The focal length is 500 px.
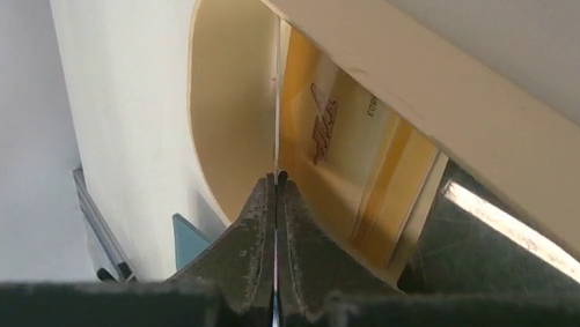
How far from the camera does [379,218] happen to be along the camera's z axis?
17.6cm

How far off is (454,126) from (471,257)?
5.8 cm

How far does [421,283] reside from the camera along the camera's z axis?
16.8cm

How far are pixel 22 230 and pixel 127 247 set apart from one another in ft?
0.918

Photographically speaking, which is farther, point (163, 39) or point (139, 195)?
point (139, 195)

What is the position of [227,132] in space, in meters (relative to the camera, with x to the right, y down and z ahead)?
(-0.026, -0.013, 0.207)

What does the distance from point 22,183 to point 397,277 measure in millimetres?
717

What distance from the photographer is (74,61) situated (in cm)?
55.0

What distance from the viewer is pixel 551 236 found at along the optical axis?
88 mm

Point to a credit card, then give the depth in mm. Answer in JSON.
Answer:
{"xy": [285, 99], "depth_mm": 200}

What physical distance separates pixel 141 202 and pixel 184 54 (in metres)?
0.235

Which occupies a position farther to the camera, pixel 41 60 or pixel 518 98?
pixel 41 60

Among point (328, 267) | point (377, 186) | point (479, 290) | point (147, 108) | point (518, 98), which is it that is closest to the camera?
point (328, 267)

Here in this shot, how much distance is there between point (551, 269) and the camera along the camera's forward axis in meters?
0.128

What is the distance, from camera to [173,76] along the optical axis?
32.4 cm

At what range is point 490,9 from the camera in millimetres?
127

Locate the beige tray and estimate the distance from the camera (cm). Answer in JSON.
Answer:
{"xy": [482, 118], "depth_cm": 11.1}

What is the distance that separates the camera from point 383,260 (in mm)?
180

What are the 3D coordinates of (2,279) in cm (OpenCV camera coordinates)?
(-46.4, 18.6, 80.7)
